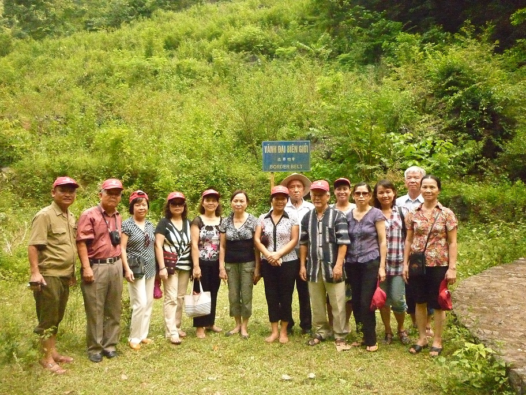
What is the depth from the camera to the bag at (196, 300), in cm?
528.0
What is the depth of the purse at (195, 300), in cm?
528.0
